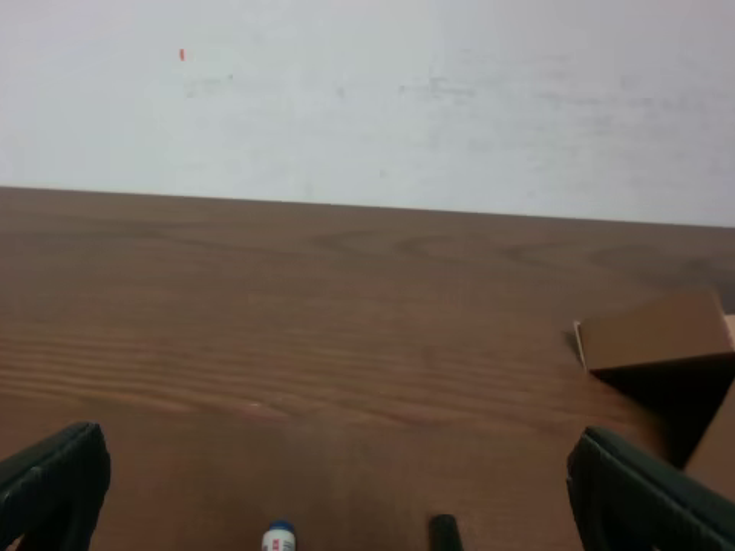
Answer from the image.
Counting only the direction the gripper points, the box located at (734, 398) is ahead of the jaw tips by one hundred twenty millimetres.
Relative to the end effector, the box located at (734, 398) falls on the right.
